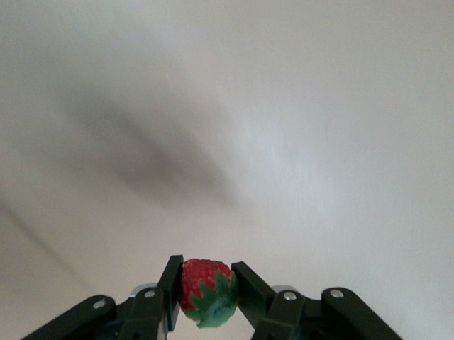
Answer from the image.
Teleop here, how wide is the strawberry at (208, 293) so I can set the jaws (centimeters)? Best guess: 2.8 cm.
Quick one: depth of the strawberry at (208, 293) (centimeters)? It's about 12.9 cm away.
